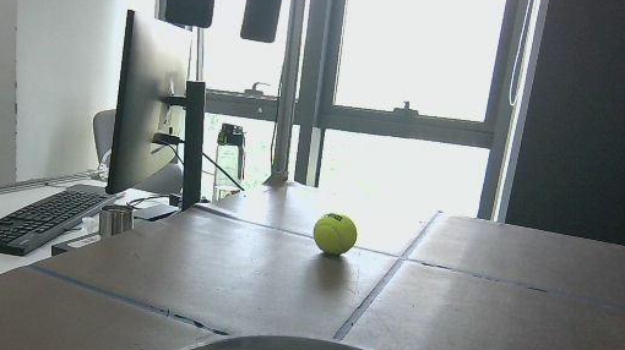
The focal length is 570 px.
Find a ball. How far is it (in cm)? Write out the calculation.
Position in the image: (335, 233)
Edge pixels: (313, 234), (356, 234)
Size in pixels = 356 - 313 = 43 px
True size ≈ 6.5 cm
Depth = focal length · true size / size in pixels = 570 · 6.5 / 43 = 86.2 cm
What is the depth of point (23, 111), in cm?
227.7
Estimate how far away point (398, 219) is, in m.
1.15
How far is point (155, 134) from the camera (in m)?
1.18
